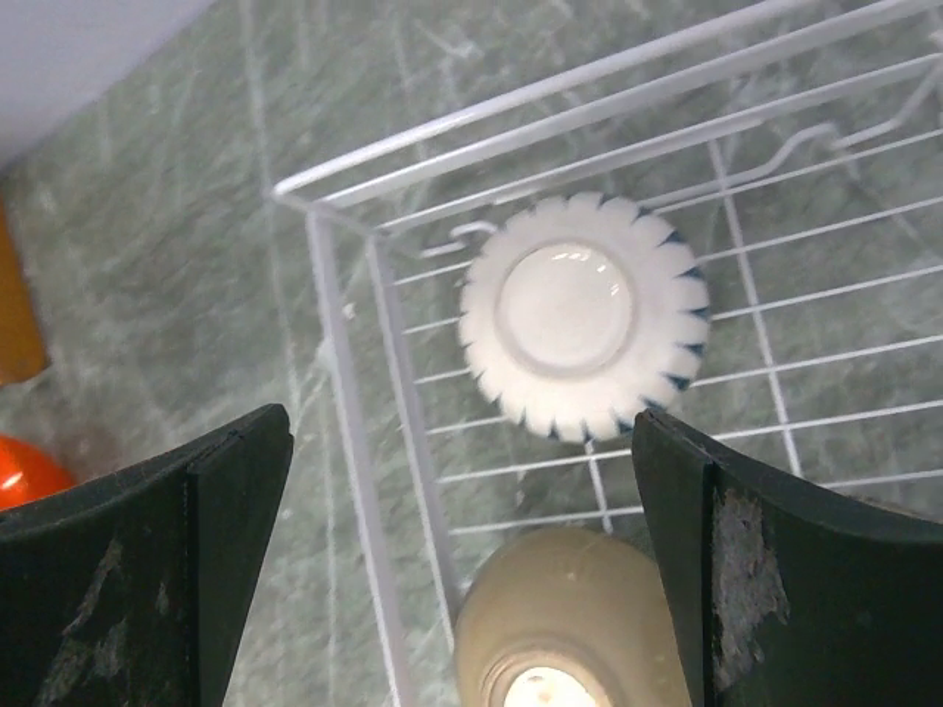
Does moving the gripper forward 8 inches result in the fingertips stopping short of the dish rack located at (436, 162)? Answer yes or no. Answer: No
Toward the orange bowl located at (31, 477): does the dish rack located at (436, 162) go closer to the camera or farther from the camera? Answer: Farther
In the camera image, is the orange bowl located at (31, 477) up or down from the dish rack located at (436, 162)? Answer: Down
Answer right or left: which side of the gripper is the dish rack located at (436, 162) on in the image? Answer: Left
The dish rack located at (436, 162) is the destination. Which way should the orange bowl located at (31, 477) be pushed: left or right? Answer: Right
